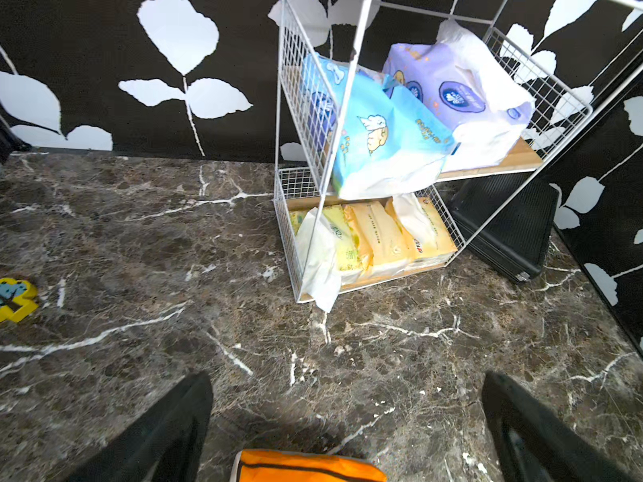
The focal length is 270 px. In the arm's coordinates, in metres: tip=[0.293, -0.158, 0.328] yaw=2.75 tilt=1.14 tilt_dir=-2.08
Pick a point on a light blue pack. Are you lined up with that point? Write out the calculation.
Light blue pack: pixel (395, 146)
Where the gripper would land if lowered straight down: (287, 436)
Error right in the image ≈ 0.039 m
Error up in the image ≈ 0.163 m
Image right, in the arm's axes = (cos(yaw), sin(yaw)) = (cos(2.75), sin(2.75)) = (-0.924, 0.382)
Image up, in the arm's axes = (-sin(yaw), cos(yaw)) = (-0.382, -0.924)
Move = error right · image right + error up · image up = 0.039 · (-0.924, 0.382) + 0.163 · (-0.382, -0.924) = (-0.098, -0.136) m
Goal = tip + move = (0.293, -0.158) + (-0.098, -0.136) = (0.195, -0.294) m
Distance to move = √((-0.098)² + (-0.136)²) = 0.168 m
Lined up (within 0.02 m)? 0.168 ≥ 0.02, so no
